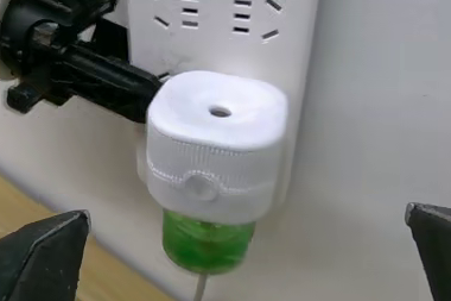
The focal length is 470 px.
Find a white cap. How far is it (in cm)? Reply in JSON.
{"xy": [216, 126], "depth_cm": 18.6}
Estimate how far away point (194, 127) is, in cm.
18.3
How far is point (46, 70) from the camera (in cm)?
23.1
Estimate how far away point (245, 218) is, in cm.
19.9
